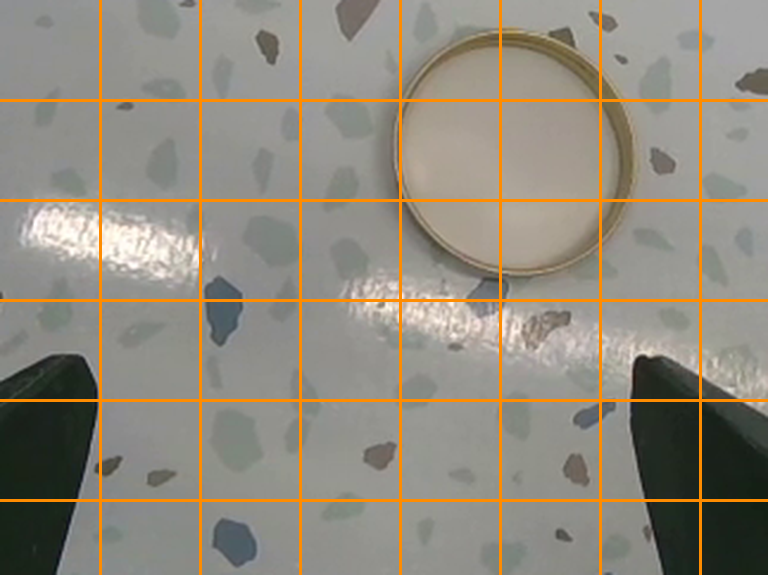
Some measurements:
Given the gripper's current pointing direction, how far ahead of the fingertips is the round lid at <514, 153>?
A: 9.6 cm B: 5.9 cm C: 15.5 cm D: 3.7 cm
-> C: 15.5 cm
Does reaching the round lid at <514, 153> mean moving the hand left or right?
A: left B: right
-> B: right
